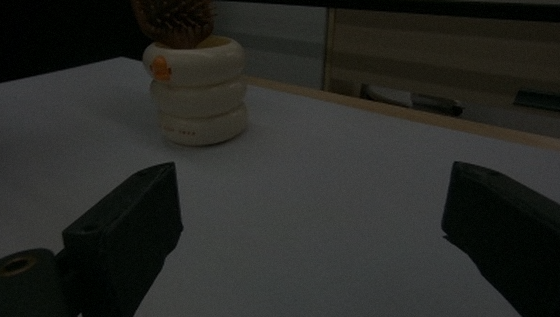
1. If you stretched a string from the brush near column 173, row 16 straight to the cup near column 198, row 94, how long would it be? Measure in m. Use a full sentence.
distance from the brush near column 173, row 16 to the cup near column 198, row 94 is roughly 0.085 meters
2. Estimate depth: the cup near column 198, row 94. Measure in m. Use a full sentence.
From the viewpoint of this photo, the cup near column 198, row 94 is 0.299 meters away.
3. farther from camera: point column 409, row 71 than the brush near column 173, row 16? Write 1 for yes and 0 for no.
1
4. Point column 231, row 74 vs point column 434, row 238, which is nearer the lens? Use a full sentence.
In this photo, of point column 231, row 74 and point column 434, row 238, the one closer to the camera is point column 434, row 238.
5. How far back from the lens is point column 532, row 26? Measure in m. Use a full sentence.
Looking through the camera, point column 532, row 26 is about 1.040 meters away.
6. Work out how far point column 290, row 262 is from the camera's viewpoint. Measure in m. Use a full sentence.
By my estimate, point column 290, row 262 is 0.201 meters from the camera.
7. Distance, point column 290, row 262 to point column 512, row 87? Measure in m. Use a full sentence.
The distance separating point column 290, row 262 and point column 512, row 87 is roughly 1.355 meters.
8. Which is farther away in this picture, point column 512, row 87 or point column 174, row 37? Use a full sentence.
Of point column 512, row 87 and point column 174, row 37, the one farther from the camera is point column 512, row 87.
